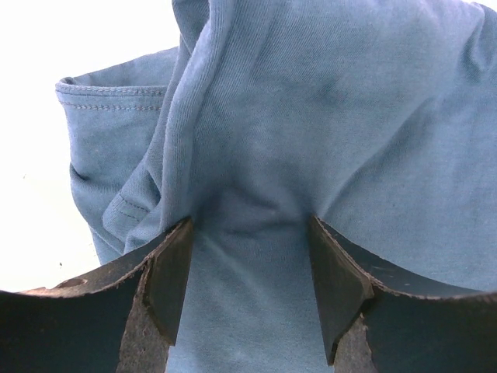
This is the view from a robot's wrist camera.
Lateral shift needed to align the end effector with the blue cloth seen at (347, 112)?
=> right 4.2 cm
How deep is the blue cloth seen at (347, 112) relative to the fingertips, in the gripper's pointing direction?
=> around 2.7 cm
